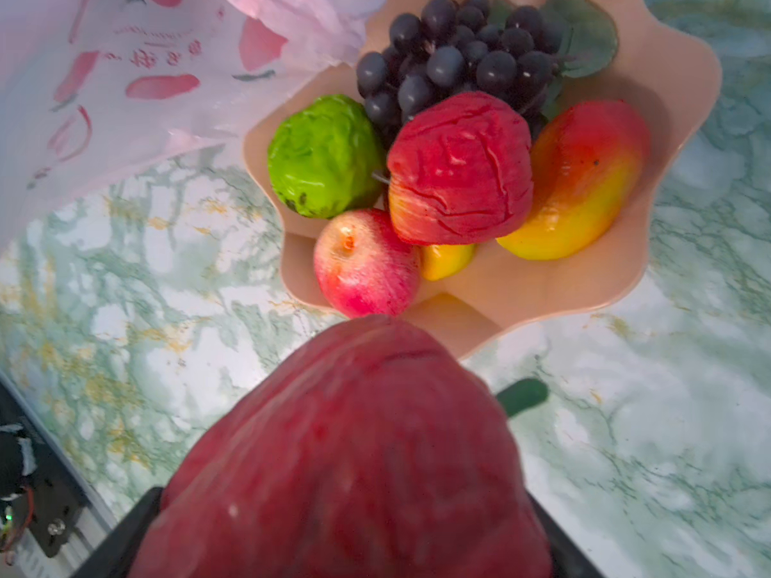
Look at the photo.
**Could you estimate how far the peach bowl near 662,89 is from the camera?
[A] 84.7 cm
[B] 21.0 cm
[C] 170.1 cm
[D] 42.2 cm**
[B]

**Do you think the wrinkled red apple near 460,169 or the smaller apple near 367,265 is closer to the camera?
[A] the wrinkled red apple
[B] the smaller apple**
[A]

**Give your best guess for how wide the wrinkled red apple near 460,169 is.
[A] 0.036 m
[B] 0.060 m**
[B]

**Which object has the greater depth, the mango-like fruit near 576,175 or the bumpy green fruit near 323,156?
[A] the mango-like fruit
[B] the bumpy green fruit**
[B]

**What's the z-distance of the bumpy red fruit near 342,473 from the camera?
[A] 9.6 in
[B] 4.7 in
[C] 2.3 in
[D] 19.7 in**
[C]

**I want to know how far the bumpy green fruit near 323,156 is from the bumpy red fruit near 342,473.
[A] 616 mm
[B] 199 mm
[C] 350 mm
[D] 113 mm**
[B]

